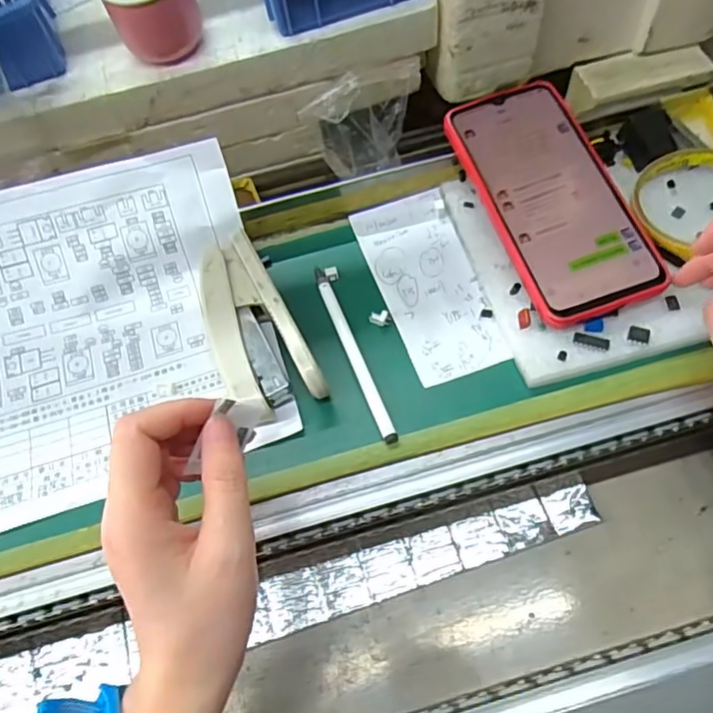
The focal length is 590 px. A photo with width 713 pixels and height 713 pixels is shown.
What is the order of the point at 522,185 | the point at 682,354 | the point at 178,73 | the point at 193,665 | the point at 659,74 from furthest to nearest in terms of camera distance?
the point at 659,74
the point at 178,73
the point at 522,185
the point at 682,354
the point at 193,665

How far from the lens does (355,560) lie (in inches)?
15.88

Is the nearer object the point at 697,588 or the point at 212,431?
the point at 212,431

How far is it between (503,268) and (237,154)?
27.6cm

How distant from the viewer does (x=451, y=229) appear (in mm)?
395

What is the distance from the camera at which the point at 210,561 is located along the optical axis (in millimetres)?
225

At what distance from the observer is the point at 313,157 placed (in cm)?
52.4

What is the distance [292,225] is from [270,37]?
157 millimetres

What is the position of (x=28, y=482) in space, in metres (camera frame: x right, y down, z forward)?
(-0.183, 0.070, 0.329)

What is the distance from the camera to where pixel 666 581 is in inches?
15.11

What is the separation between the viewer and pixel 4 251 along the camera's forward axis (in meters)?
0.366

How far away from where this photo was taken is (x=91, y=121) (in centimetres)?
44.8

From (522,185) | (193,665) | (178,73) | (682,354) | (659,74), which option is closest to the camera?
(193,665)

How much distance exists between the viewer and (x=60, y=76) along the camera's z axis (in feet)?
1.445

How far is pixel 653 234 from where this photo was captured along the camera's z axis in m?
0.349

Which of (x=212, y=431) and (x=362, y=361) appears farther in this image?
(x=362, y=361)

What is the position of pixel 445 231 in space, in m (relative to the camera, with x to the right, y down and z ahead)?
(0.060, -0.084, 0.394)

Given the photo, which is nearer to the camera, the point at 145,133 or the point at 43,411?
the point at 43,411

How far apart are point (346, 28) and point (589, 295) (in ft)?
0.903

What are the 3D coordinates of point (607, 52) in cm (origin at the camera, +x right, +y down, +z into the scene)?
(21.5, -26.0, 50.5)

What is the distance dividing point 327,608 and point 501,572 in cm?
12.0

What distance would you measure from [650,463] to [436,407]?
0.183 meters

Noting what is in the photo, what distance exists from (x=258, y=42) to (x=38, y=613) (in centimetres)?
40.4
